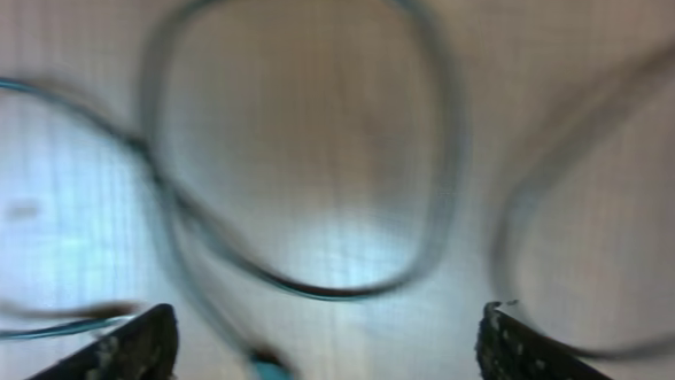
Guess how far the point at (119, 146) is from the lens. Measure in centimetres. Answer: About 19.1 centimetres.
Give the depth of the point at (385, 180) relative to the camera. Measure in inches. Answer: Roughly 8.0 inches.
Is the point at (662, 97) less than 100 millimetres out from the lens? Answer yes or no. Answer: no
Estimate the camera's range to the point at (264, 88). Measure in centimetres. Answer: It's about 19.2 centimetres away.
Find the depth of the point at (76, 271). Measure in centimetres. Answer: The point at (76, 271) sits about 19.9 centimetres away.
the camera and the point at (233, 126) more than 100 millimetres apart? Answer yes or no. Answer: yes
